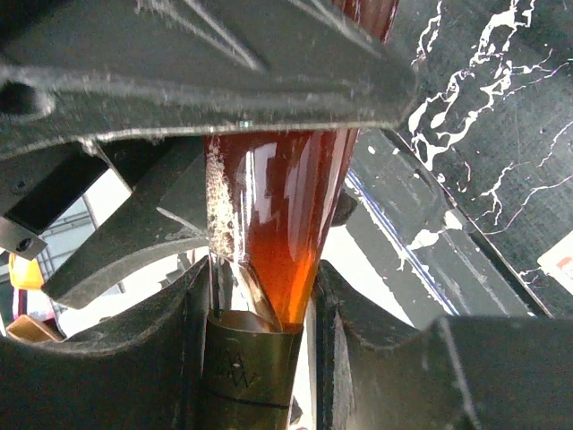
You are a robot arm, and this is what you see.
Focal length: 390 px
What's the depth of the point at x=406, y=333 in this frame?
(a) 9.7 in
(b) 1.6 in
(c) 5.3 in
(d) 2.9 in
(d) 2.9 in
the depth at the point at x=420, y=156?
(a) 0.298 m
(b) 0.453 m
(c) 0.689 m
(a) 0.298 m
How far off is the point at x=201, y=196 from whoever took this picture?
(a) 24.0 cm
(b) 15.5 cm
(b) 15.5 cm
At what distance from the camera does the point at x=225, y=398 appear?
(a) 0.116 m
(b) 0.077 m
(a) 0.116 m
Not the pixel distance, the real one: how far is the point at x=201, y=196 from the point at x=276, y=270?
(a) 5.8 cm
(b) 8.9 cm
(a) 5.8 cm
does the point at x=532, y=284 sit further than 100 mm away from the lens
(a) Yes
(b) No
(a) Yes
